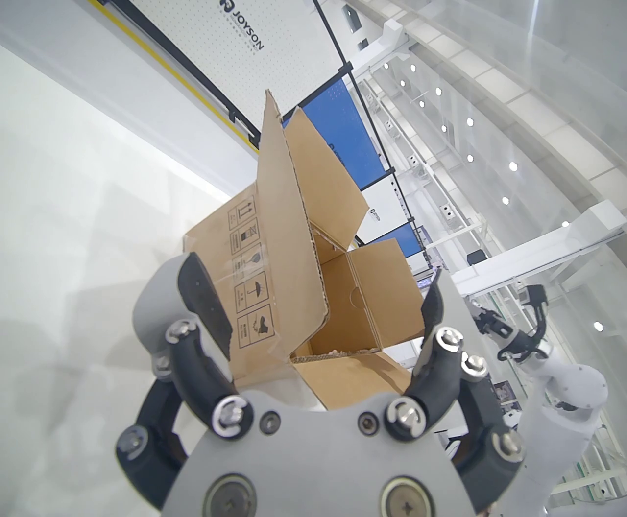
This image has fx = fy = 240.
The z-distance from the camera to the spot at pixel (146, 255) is 307 mm.
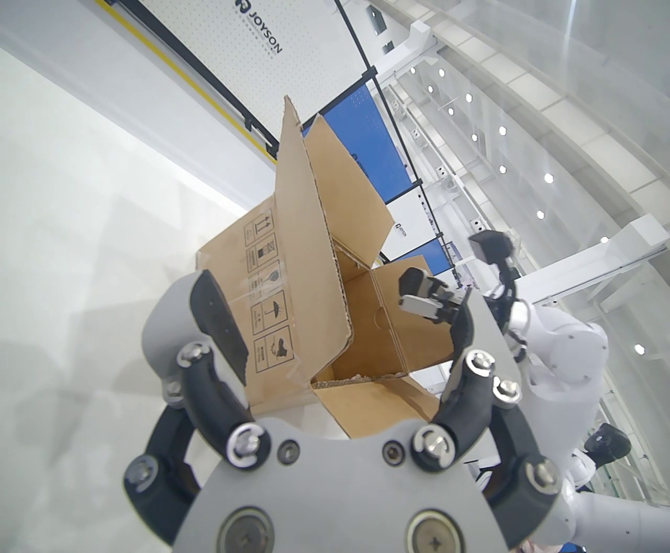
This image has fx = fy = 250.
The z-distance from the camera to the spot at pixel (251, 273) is 292 mm.
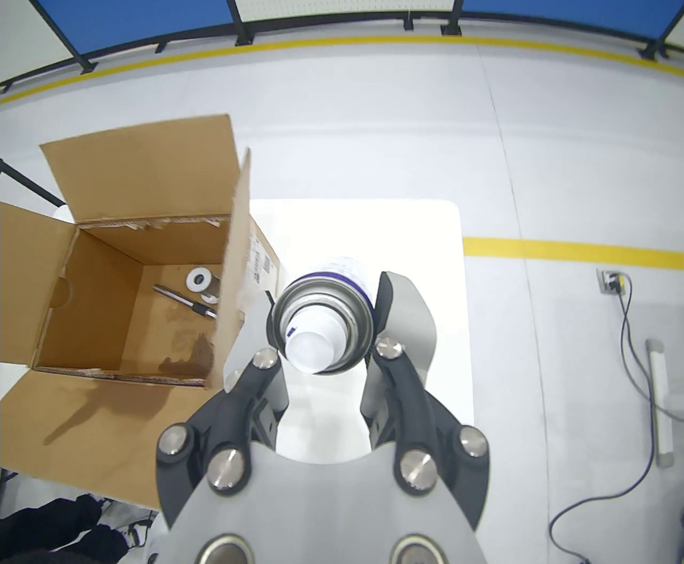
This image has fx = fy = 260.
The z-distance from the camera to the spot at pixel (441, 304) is 454 mm.
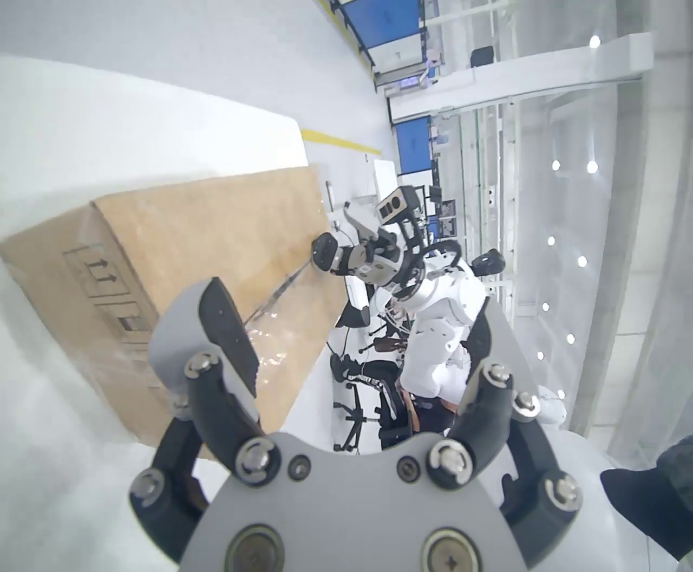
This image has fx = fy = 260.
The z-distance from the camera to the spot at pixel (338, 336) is 2574 mm.
